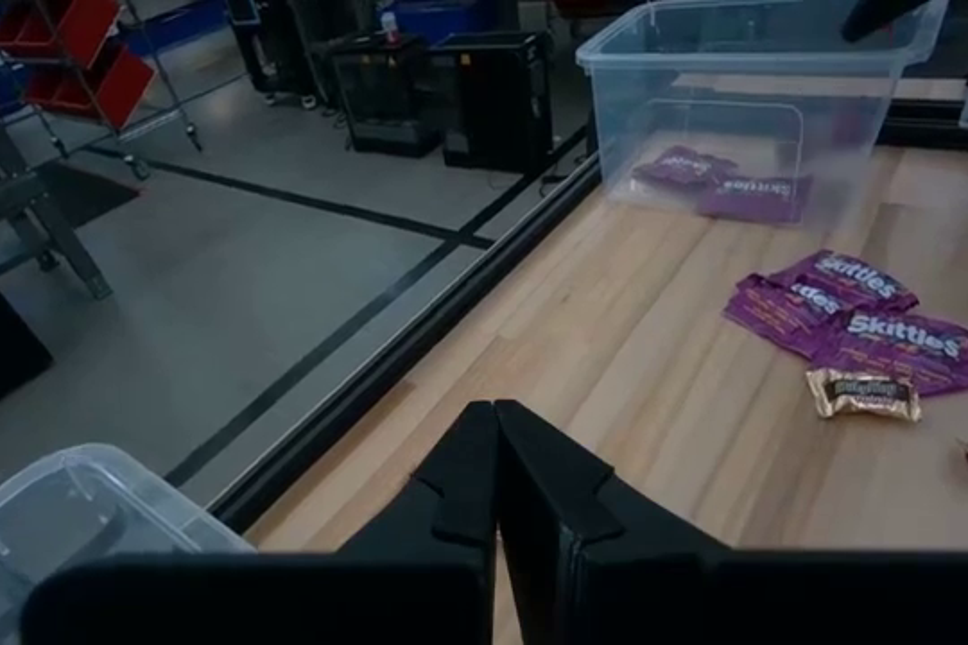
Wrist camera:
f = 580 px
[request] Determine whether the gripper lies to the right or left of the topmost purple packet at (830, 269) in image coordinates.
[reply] left
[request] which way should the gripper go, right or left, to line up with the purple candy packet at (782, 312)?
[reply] right
